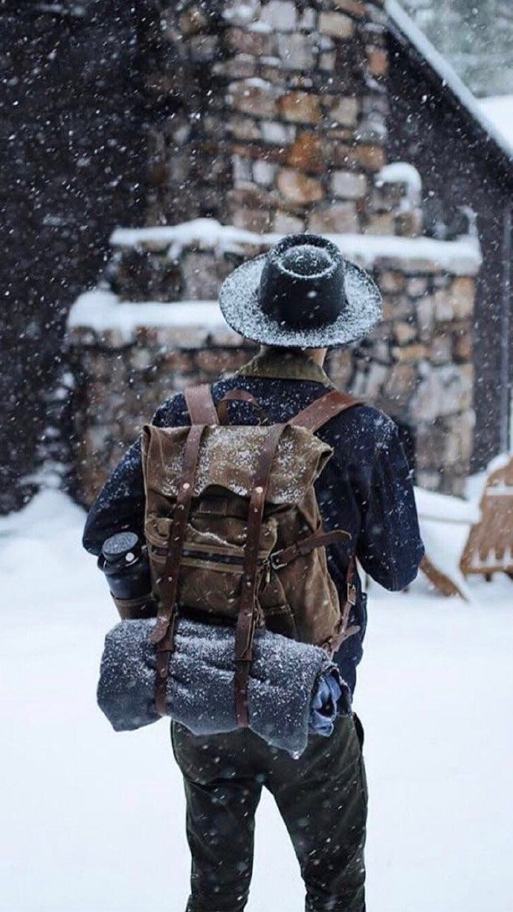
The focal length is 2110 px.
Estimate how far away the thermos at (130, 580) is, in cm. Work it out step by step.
Opposite edges: (117, 533), (137, 619)
True span parallel to the image plane ≈ 16.3 cm
Span in the image = √((137 − 117)² + (619 − 533)²) = 88 px
Depth = focal length × true span / span in the image = 2110 × 16.3 / 88 = 390.8 cm
